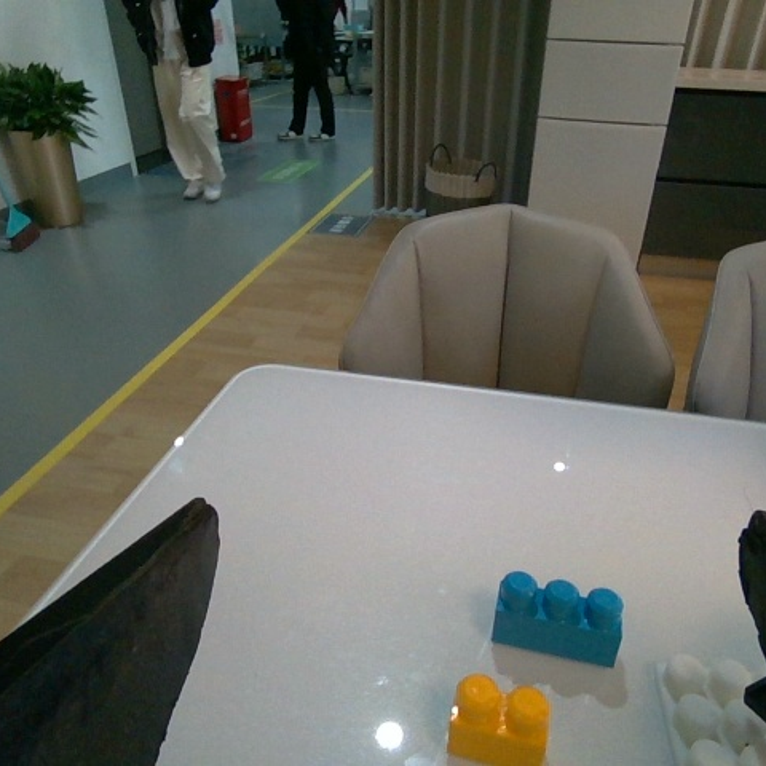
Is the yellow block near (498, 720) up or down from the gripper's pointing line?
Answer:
down
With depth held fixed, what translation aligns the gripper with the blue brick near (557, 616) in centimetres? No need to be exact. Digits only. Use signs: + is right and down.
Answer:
[9, 31]
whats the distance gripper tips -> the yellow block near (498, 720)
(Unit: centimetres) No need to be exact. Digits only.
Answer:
34
